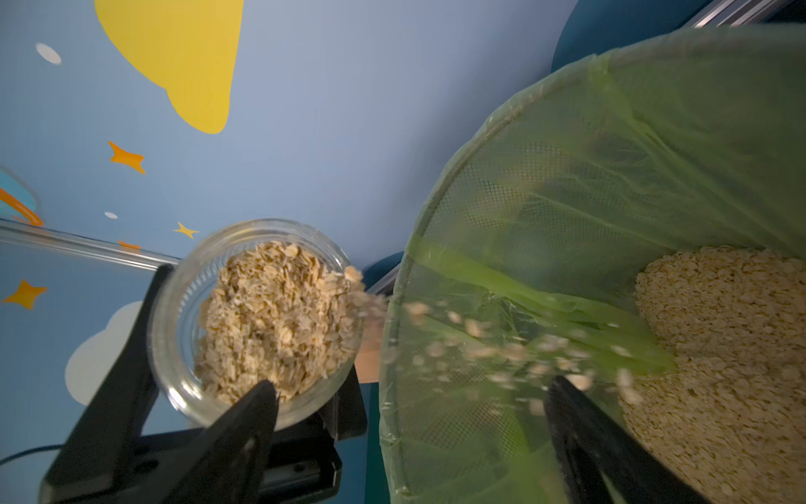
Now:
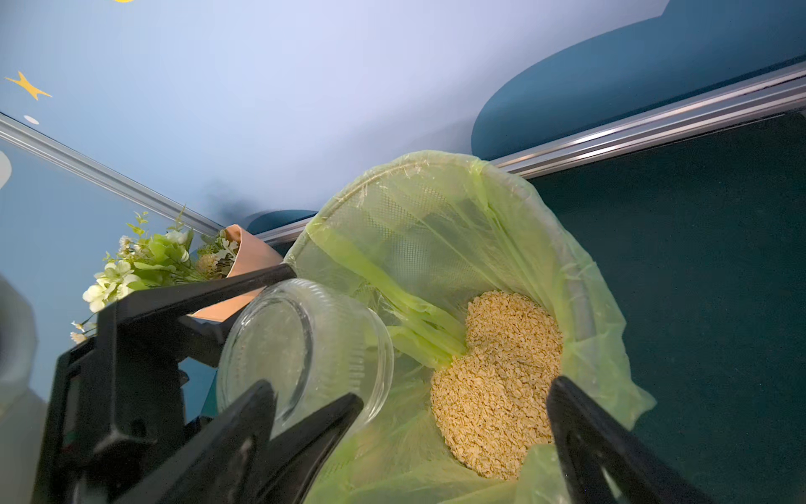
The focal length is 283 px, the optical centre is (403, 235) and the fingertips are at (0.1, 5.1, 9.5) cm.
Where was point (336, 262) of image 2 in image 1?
[449, 278]
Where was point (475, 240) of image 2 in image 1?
[616, 189]
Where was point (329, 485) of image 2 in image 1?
out of view
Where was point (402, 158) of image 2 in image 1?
[487, 123]
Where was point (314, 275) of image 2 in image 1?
[428, 299]
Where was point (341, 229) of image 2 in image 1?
[442, 238]
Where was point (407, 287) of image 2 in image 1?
[540, 286]
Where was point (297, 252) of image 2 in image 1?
[404, 280]
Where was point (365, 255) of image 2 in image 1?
[477, 261]
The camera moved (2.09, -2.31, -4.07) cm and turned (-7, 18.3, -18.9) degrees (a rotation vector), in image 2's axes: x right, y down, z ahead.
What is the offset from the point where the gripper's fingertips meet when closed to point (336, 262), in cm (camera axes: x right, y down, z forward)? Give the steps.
In image 1: (449, 278)
Lens distortion: small
Without the rotation = (449, 278) rotated by (7, -18.3, 18.9) degrees = (349, 241)
Parallax in y = 241 - 262 = -21 px
Pixels from centre = 241 - 235 = 6 px
Depth = (focal length * move down - pixels from centre * move ahead) / parallax = (283 * (-2.31) - 6 * (-4.07)) / (-21) = (-653.73 - (-24.42)) / (-21) = -629.31 / (-21) = 30.0 cm
Right of the camera ~ -7.1 cm
Down from the camera ~ 2.6 cm
Offset = (right, down, depth) - fingertips = (-7.1, 2.6, 30.0) - (0.1, 5.1, 9.5) = (-7.2, -2.5, 20.5) cm
Between the fingers? no
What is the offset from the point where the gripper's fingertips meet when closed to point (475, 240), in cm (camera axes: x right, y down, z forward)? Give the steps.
In image 1: (616, 189)
Lens distortion: small
Without the rotation = (616, 189) rotated by (7, -18.3, 18.9) degrees = (509, 212)
Parallax in x = 509 - 475 = 34 px
Pixels from centre = 509 - 403 = 106 px
Depth = (focal length * move right - pixels from centre * move ahead) / parallax = (283 * 2.09 - 106 * (-4.07)) / 34 = (591.47 - (-431.42)) / 34 = 1022.89 / 34 = 30.1 cm
Right of the camera = (x - centre x) * depth / focal length = (475 - 403) * 30.1 / 283 = 7.7 cm
Down from the camera = (y - centre y) * depth / focal length = (240 - 235) * 30.1 / 283 = 0.5 cm
Offset = (right, down, depth) - fingertips = (7.7, 0.5, 30.1) - (0.1, 5.1, 9.5) = (7.6, -4.6, 20.6) cm
Between the fingers? no
